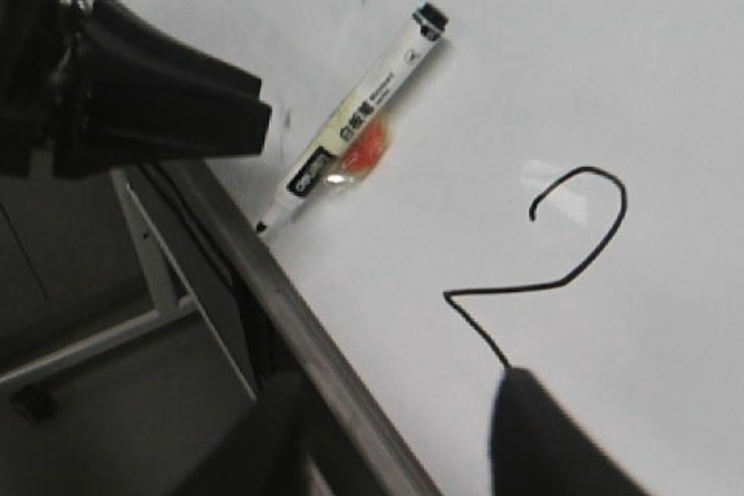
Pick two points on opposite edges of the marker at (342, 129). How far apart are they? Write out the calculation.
Actual size: about 13.5 cm
Edges: (258, 233), (439, 11)
Apparent size = sqrt((439 - 258)^2 + (233 - 11)^2) = 286 px
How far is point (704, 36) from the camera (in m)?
0.267
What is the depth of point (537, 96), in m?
0.305
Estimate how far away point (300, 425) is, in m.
0.094
